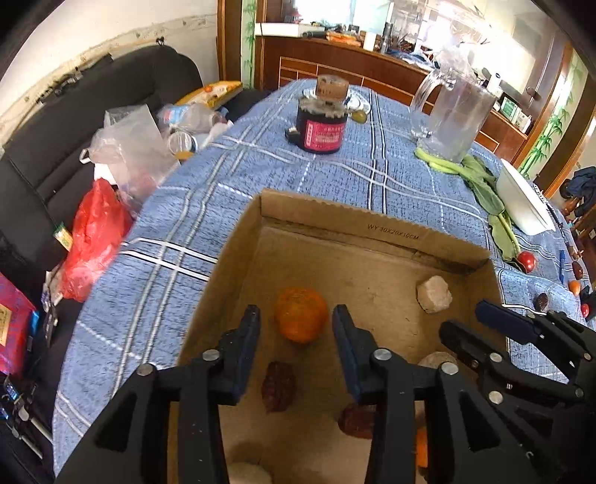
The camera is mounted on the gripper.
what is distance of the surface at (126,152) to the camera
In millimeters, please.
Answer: 369
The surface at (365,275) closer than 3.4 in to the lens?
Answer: No
